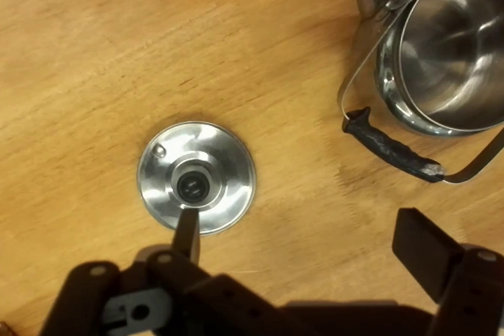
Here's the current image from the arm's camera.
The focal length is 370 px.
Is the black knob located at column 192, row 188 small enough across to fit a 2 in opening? yes
